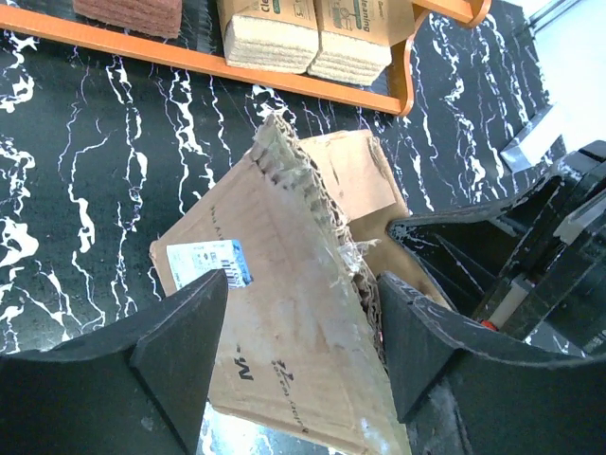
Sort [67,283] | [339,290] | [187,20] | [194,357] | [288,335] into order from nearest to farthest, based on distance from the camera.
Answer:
[194,357]
[339,290]
[288,335]
[67,283]
[187,20]

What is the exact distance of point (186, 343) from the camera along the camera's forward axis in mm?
100

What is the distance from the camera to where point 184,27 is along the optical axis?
1.419ft

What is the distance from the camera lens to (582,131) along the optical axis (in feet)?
2.42

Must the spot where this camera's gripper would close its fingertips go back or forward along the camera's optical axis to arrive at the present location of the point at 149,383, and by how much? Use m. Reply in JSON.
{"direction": "back", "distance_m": 0.072}

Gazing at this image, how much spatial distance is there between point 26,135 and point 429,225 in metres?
0.37

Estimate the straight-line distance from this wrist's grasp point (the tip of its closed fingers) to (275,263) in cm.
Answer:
2.3

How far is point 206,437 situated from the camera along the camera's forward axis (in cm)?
35.4

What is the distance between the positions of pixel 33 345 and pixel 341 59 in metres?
0.43

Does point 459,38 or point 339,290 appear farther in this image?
point 459,38

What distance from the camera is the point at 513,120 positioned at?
66.1 centimetres

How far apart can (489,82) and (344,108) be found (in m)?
0.33

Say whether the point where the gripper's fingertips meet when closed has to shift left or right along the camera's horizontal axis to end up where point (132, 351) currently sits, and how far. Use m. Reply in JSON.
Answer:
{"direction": "left", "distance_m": 0.031}

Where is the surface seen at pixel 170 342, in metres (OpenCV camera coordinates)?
(-0.032, 0.027, 0.089)

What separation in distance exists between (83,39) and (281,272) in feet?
1.17

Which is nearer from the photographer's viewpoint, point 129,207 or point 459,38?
point 129,207

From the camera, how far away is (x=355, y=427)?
159mm

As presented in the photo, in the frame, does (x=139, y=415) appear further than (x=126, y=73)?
No

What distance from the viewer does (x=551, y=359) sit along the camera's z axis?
0.06 meters

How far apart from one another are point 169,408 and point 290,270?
8.1 centimetres

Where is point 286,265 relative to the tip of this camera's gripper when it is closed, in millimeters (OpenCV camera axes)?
(-6, -4, 13)

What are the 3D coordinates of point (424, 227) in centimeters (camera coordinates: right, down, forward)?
(7.3, -0.2, 22.2)

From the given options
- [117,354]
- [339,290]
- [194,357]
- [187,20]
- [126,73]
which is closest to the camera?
[117,354]

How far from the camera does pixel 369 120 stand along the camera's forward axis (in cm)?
52.2

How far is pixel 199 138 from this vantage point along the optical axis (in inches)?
16.34

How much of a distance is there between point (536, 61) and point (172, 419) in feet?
2.96

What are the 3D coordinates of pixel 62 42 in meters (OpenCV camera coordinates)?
(-0.250, -0.195, 0.378)
